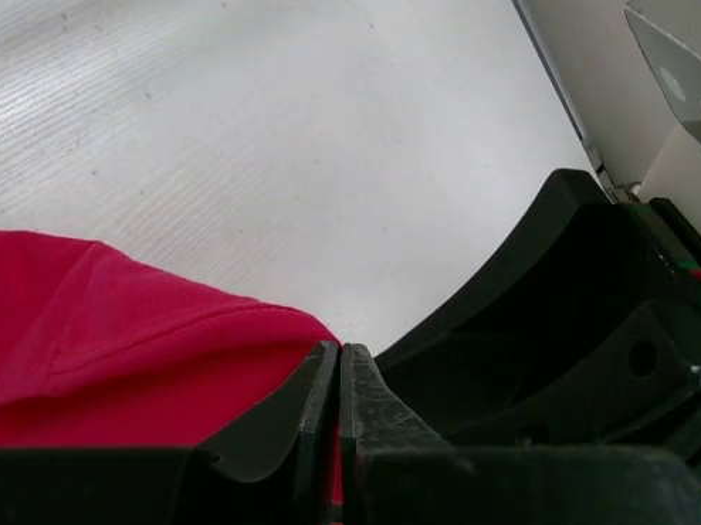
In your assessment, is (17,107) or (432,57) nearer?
(17,107)

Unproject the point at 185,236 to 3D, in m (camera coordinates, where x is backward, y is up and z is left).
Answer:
(-0.351, 0.016, 0.104)

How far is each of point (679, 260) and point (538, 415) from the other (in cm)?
5.0

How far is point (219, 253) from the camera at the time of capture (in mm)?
363

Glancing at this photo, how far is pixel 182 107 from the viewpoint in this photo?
14.08 inches

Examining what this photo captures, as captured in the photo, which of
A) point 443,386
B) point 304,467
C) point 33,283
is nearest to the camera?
point 304,467

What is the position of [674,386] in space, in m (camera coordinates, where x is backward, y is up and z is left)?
(-0.109, -0.025, -0.066)

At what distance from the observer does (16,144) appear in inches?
11.95

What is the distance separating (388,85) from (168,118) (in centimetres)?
18.5

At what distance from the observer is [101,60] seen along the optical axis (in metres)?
0.332

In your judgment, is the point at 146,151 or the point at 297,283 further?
the point at 297,283

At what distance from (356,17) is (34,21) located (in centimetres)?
22.8

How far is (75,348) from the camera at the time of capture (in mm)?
223

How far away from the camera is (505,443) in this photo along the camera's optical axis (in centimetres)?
14.2

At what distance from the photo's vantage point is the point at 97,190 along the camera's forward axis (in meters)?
0.324

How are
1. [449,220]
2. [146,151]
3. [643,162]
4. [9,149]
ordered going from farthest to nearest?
[643,162] → [449,220] → [146,151] → [9,149]

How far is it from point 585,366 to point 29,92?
316 millimetres

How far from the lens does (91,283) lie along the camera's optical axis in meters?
0.240

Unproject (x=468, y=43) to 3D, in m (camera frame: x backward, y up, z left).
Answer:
(-0.515, 0.200, -0.108)

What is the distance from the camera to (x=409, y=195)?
18.06 inches

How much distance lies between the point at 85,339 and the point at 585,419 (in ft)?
0.618

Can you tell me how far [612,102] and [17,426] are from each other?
617 mm

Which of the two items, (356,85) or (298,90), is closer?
(298,90)
